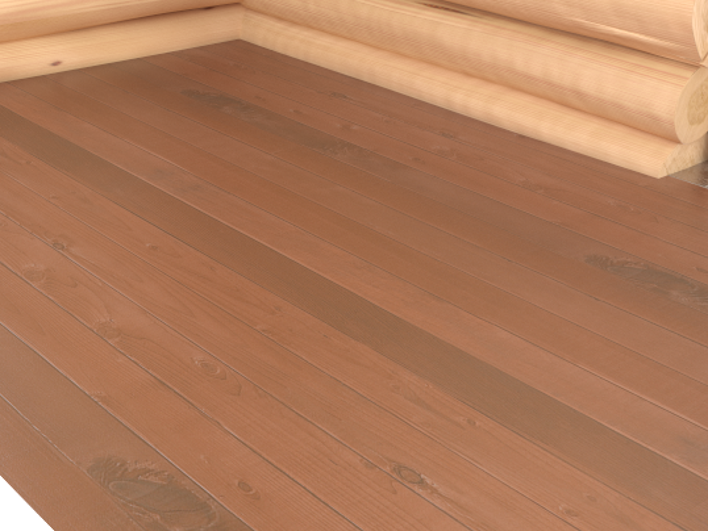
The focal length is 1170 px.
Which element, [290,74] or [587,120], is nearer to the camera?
[587,120]

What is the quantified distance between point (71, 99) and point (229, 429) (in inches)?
124

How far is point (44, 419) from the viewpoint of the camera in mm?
3193

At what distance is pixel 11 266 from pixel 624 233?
221 centimetres

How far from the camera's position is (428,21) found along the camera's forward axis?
5772mm

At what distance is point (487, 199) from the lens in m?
4.63

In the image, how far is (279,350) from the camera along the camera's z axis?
353 centimetres

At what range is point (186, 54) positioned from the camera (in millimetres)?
6620

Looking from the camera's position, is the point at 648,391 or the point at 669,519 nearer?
the point at 669,519

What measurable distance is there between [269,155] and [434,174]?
0.74m

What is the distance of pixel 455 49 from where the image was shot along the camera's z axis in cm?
564

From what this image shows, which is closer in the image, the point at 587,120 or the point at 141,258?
the point at 141,258

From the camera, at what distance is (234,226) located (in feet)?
14.4

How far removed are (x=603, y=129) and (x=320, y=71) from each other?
6.02ft

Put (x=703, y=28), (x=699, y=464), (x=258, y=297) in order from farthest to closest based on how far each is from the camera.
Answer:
(x=703, y=28), (x=258, y=297), (x=699, y=464)

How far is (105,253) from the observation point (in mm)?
4175

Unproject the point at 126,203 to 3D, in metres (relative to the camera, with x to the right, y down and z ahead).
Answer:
(-0.89, -0.25, 4.60)

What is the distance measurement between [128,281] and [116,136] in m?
1.55

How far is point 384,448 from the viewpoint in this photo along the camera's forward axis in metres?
3.06

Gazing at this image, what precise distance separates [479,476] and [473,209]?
5.80 ft

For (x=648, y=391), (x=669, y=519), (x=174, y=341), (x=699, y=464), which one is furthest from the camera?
(x=174, y=341)

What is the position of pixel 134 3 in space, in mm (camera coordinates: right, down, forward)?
(-1200, -1441, 6427)

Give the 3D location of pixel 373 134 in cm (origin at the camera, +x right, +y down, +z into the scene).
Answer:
(9, -60, 536)
